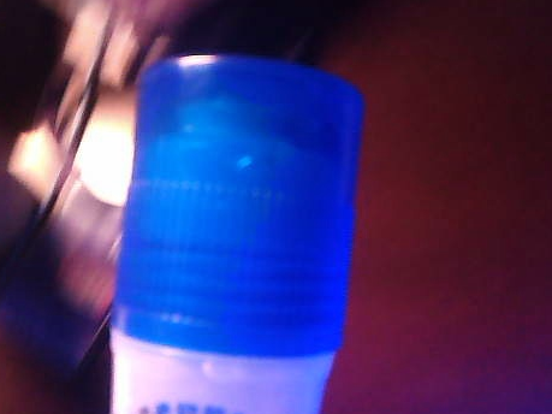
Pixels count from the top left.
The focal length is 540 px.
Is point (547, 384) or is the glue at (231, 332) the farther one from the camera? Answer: point (547, 384)
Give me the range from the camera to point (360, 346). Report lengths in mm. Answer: 268 mm
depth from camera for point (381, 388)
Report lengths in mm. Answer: 262 mm
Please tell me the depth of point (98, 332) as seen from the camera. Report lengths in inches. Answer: 10.8 in
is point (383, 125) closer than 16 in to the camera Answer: yes
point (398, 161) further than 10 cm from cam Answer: yes
